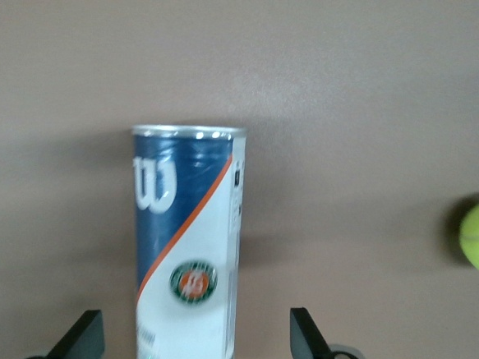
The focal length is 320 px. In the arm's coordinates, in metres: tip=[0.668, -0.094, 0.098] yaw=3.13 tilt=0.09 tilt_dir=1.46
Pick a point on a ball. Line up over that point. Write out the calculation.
Ball: at (467, 244)
Where the gripper would land: (201, 279)
Error right in the picture ≈ 0.195 m
Error up in the picture ≈ 0.010 m
Picture right, in the arm's axes = (cos(yaw), sin(yaw)) = (cos(3.13), sin(3.13)) = (-1.000, 0.012)
Picture up, in the arm's axes = (-sin(yaw), cos(yaw)) = (-0.012, -1.000)
Move = error right × picture right + error up × picture up = 0.195 × (-1.000, 0.012) + 0.010 × (-0.012, -1.000) = (-0.195, -0.008) m
Goal = tip + move = (0.668, -0.094) + (-0.195, -0.008) = (0.473, -0.102) m
Length of the move = √((-0.195)² + (-0.008)²) = 0.195 m
Lined up before moving (within 0.02 m)? 0.195 ≥ 0.02, so no
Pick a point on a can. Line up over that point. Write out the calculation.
Can: at (189, 167)
Where the gripper would land: (201, 279)
Error right in the picture ≈ -0.005 m
Error up in the picture ≈ 0.072 m
Picture right, in the arm's axes = (cos(yaw), sin(yaw)) = (cos(3.13), sin(3.13)) = (-1.000, 0.012)
Picture up, in the arm's axes = (-sin(yaw), cos(yaw)) = (-0.012, -1.000)
Move = error right × picture right + error up × picture up = -0.005 × (-1.000, 0.012) + 0.072 × (-0.012, -1.000) = (0.004, -0.072) m
Goal = tip + move = (0.668, -0.094) + (0.004, -0.072) = (0.672, -0.166) m
Length of the move = √(0.004² + (-0.072)²) = 0.072 m
Lined up before moving (within 0.02 m)? 0.072 ≥ 0.02, so no
